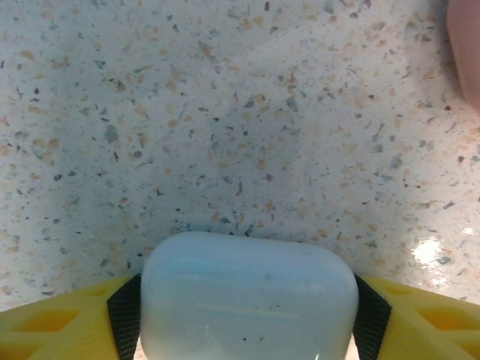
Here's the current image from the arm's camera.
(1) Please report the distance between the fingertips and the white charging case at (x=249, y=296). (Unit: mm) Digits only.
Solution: 21
